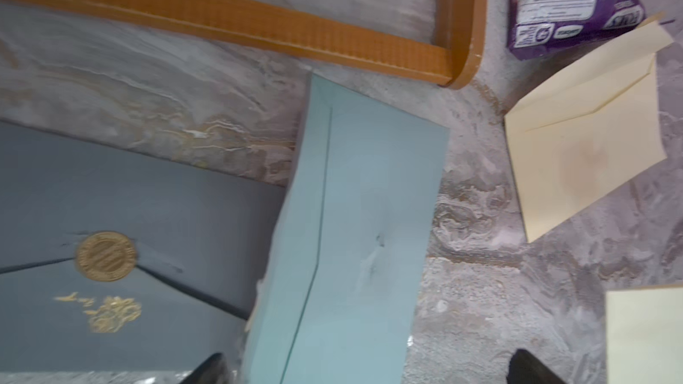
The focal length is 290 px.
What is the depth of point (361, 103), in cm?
19.4
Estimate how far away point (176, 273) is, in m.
0.161
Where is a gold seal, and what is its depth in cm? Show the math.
Position in the image: (107, 253)
Edge pixels: (106, 231), (106, 281)
Apparent size = 281 - 231 = 50 px
Physical size: about 2.4 cm
Distance from the camera = focal length * physical size / apparent size = 290 * 2.4 / 50 = 13.9 cm
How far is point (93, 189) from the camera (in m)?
0.145
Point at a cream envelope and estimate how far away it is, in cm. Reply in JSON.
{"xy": [583, 126], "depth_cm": 27.6}
